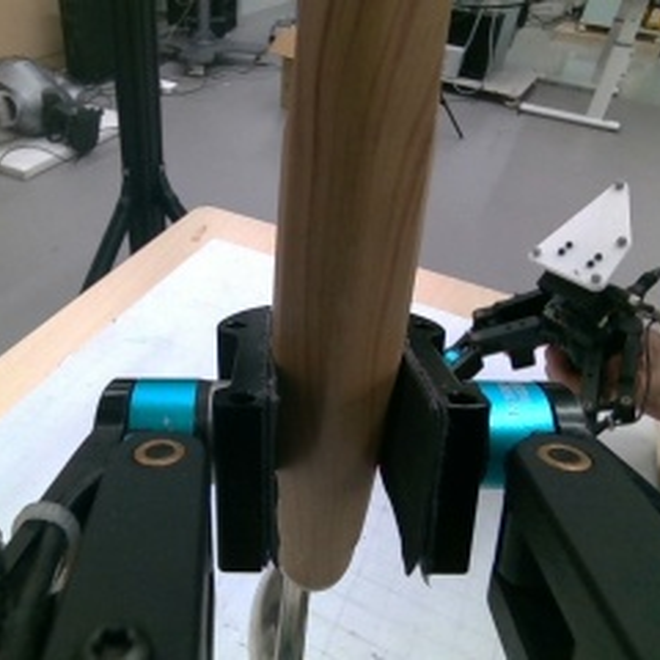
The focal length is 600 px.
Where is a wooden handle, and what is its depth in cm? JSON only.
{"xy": [369, 48], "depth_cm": 6.7}
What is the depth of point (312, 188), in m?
0.076
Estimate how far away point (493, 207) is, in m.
2.316
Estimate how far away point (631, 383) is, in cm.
38.4
